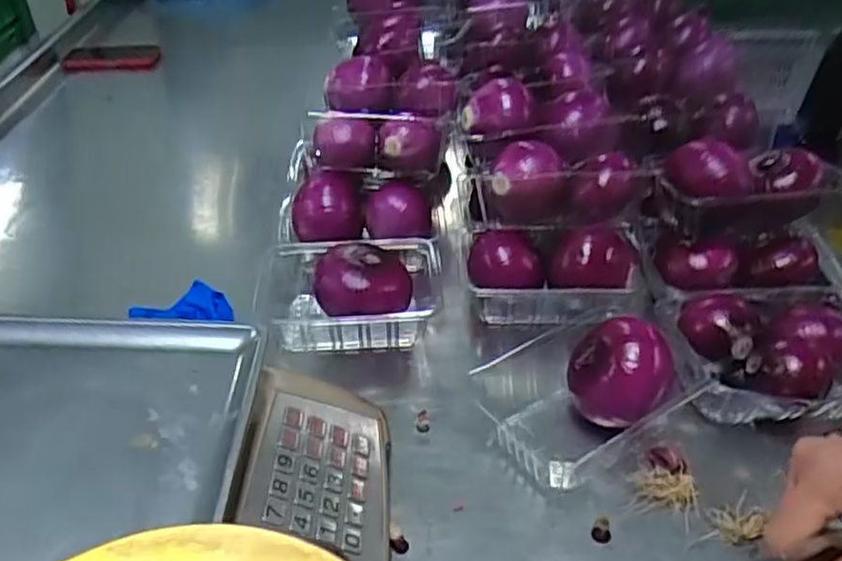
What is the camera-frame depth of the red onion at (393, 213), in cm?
81.1
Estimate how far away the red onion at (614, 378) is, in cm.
59.7
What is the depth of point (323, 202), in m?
0.747
